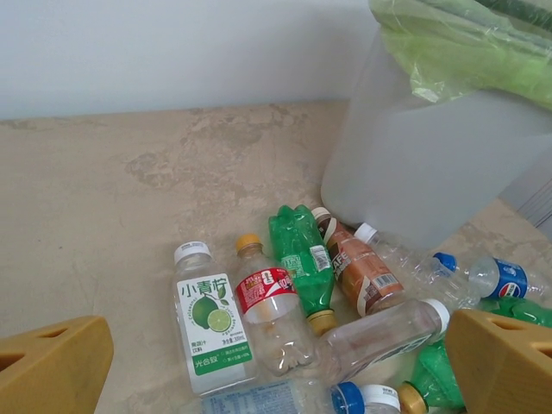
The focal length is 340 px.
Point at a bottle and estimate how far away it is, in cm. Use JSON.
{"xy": [211, 331], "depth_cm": 31.1}
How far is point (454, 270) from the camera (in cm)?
43.9
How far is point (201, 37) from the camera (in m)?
0.564
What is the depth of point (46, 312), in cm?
32.6
